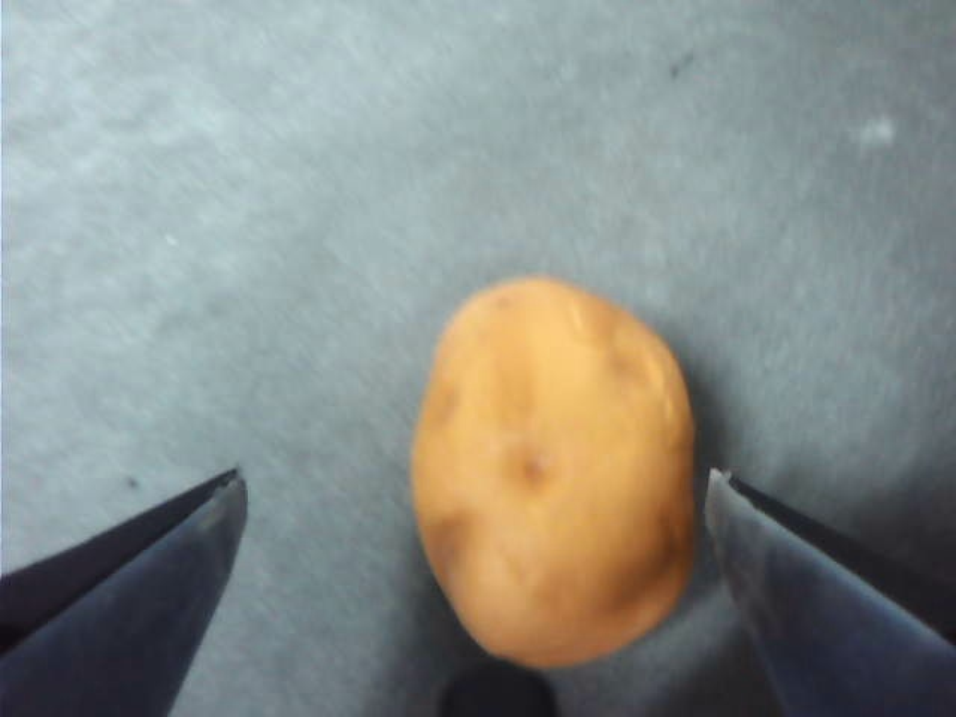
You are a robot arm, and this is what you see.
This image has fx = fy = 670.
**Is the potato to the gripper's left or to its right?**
Right.

